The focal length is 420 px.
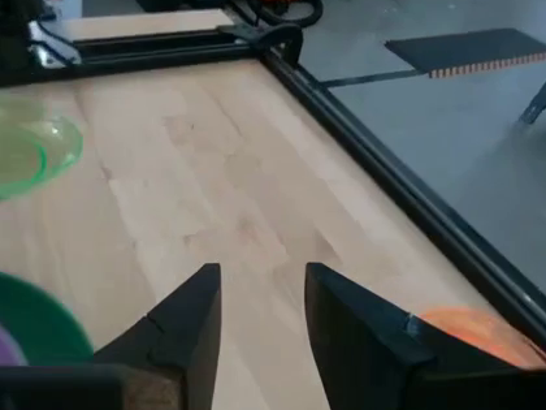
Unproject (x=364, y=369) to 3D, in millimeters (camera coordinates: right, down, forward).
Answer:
(15, 28, 74)

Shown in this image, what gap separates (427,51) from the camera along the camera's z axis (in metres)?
3.082

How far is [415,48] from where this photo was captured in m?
3.063

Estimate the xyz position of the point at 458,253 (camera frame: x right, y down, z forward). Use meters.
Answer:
(0.188, 0.050, 0.459)

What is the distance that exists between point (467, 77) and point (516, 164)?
2.884ft

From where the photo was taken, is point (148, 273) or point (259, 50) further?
point (259, 50)

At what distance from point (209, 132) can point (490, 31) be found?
148.47 inches

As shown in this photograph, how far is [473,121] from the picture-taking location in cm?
258.2

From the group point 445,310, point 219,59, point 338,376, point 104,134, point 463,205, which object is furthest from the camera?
point 463,205

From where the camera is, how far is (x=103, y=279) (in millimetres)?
344

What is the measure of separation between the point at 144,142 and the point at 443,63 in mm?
2962

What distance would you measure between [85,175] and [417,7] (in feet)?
12.920

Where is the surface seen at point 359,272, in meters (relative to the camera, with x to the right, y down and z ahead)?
(0.081, 0.065, 0.417)

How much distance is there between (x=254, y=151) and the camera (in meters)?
0.515

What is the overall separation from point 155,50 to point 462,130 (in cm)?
223.2

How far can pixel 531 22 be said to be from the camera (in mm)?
3863

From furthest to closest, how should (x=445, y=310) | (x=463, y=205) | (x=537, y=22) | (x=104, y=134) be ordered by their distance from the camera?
(x=537, y=22)
(x=463, y=205)
(x=104, y=134)
(x=445, y=310)

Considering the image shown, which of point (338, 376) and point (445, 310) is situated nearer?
point (338, 376)

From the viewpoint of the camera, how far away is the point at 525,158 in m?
2.428

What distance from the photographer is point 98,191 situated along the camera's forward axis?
41.0 centimetres

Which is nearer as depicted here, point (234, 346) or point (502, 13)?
point (234, 346)

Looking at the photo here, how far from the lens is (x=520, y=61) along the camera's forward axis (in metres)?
3.283

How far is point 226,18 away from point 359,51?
92.29 inches
